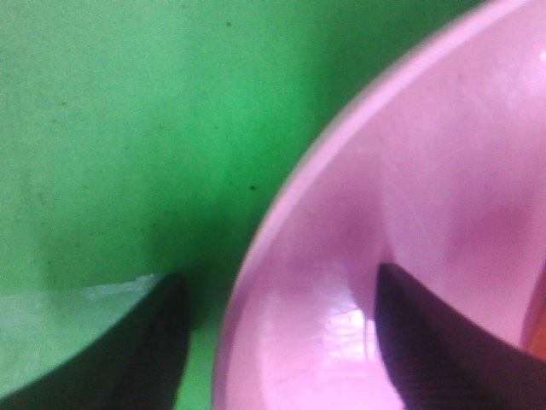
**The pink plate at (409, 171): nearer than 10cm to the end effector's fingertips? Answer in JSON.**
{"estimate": true}

